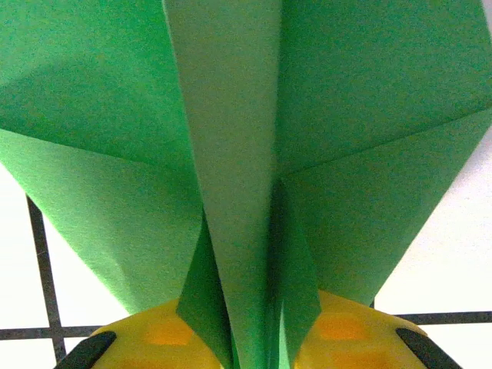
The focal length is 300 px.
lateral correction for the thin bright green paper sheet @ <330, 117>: right
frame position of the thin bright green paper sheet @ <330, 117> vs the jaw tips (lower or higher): higher
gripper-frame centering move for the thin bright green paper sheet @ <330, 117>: 19 mm to the right / 54 mm up
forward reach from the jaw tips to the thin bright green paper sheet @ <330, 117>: 8 mm
